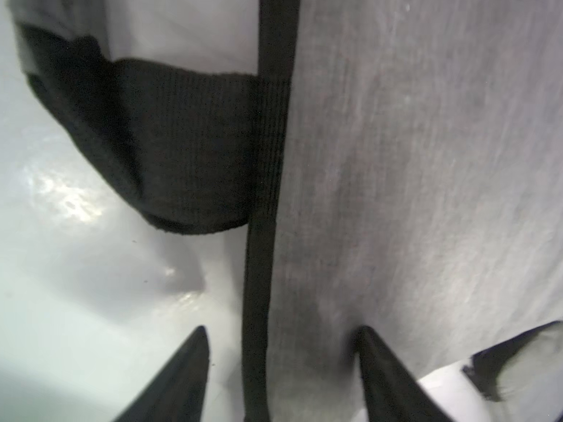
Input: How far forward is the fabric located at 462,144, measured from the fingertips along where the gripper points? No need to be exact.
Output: approx. 3 centimetres
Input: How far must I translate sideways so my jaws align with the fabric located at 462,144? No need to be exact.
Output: 7 centimetres right
